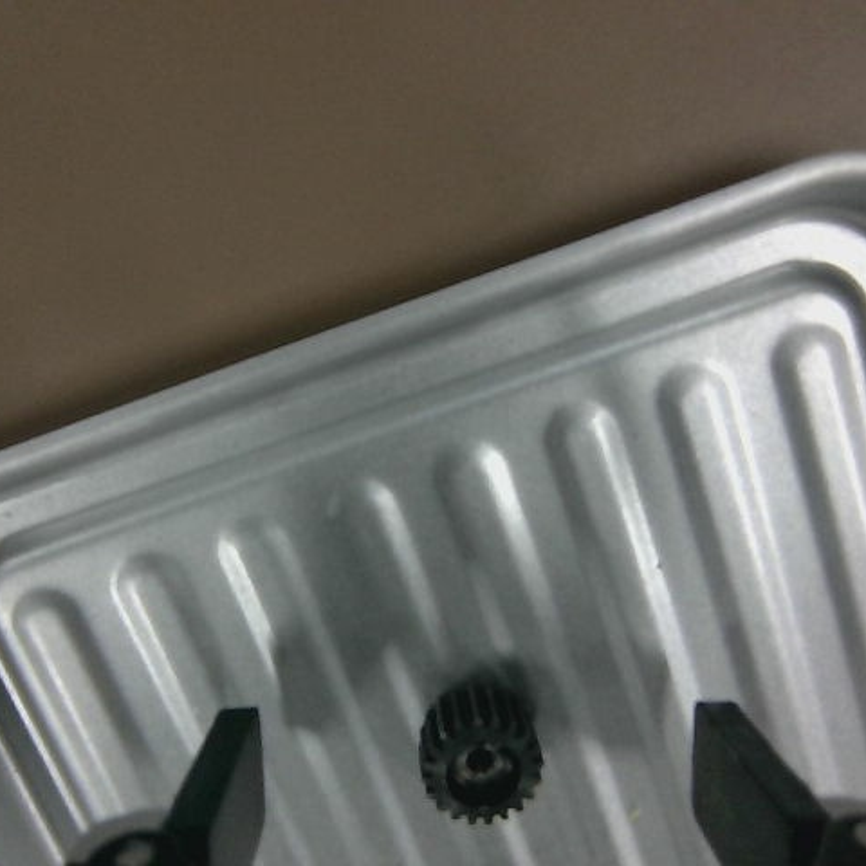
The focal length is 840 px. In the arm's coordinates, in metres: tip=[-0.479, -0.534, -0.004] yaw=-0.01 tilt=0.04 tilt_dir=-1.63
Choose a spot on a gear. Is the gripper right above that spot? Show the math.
Gear: pixel (482, 758)
Spot straight below the gripper: (473, 735)
Error right in the picture ~ 0.001 m
Error up in the picture ~ -0.001 m
Picture right, in the arm's axes = (cos(yaw), sin(yaw)) = (cos(-0.01), sin(-0.01)) = (1.000, -0.010)
Picture up, in the arm's axes = (-sin(yaw), cos(yaw)) = (0.010, 1.000)
Move = error right * picture right + error up * picture up = 0.001 * (1.000, -0.010) + (-0.001) * (0.010, 1.000) = (0.001, -0.001) m
New position = tip + move = (-0.479, -0.534) + (0.001, -0.001) = (-0.478, -0.535) m
Length of the move = sqrt(0.001**2 + (-0.001)**2) = 0.001 m
Lined up (within 0.02 m)? 0.001 < 0.02, so yes
